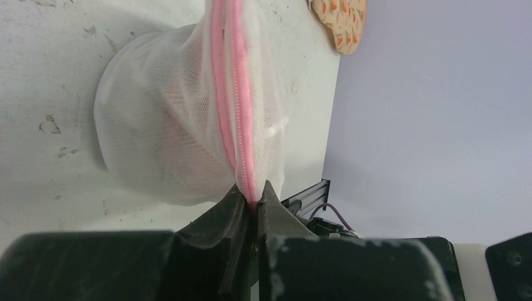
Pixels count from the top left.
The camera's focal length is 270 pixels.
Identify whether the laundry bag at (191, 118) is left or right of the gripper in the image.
left
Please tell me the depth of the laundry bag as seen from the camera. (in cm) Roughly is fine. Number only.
15
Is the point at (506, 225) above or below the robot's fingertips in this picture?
below
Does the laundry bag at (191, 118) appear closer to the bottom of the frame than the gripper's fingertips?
no
